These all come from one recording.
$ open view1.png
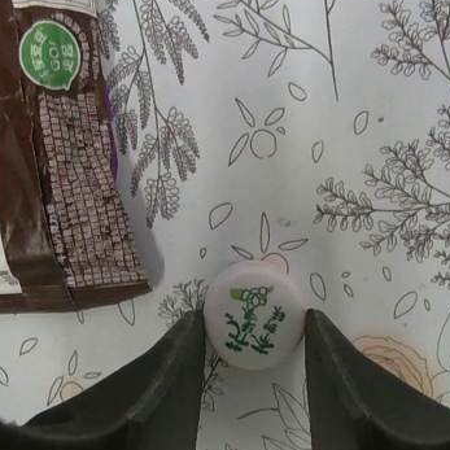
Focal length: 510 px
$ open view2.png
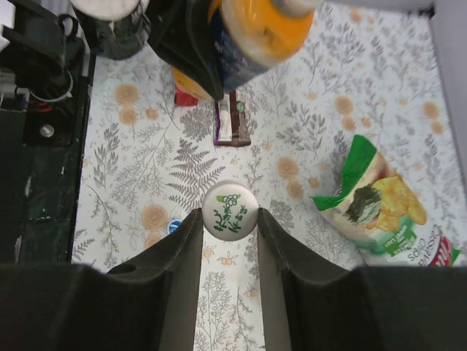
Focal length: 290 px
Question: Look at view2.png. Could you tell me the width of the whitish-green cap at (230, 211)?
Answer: 28 millimetres

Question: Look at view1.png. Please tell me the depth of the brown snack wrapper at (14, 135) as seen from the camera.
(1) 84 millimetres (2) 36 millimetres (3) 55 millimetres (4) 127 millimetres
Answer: (4) 127 millimetres

